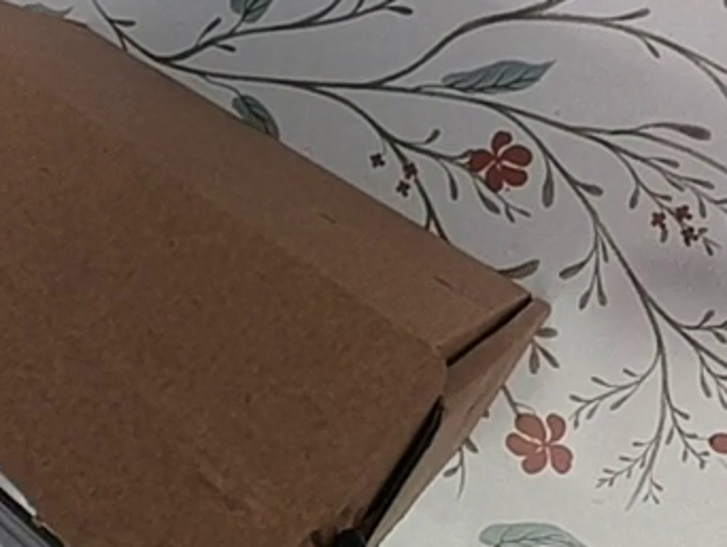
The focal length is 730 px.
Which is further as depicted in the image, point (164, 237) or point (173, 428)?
point (164, 237)

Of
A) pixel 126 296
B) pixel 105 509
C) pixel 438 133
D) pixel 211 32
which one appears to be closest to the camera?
pixel 105 509

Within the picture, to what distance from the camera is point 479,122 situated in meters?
0.182

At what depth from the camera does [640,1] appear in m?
0.162

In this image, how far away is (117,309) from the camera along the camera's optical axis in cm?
10.1

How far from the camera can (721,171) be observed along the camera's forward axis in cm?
16.0

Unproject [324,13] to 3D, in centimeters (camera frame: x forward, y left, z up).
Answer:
(19.5, 1.1, 7.3)

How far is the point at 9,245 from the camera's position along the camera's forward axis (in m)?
0.106

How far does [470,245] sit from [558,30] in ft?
0.195

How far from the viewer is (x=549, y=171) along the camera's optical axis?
176 mm

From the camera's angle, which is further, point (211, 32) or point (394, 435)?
point (211, 32)

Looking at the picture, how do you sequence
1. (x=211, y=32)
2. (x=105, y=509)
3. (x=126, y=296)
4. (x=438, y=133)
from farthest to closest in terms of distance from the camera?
(x=211, y=32), (x=438, y=133), (x=126, y=296), (x=105, y=509)

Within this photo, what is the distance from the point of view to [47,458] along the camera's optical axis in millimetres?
85

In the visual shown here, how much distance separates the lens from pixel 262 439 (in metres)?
0.092

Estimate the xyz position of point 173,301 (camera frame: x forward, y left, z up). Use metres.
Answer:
(0.104, 0.028, -0.004)

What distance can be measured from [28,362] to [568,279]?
0.129 m

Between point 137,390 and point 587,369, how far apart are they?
0.399 ft

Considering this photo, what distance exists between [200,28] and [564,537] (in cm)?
18.3

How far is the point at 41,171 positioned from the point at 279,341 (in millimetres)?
51

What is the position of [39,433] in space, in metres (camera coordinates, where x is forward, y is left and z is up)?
(0.088, 0.042, -0.022)

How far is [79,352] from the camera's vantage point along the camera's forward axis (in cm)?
9.6

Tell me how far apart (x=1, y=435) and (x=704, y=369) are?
154mm
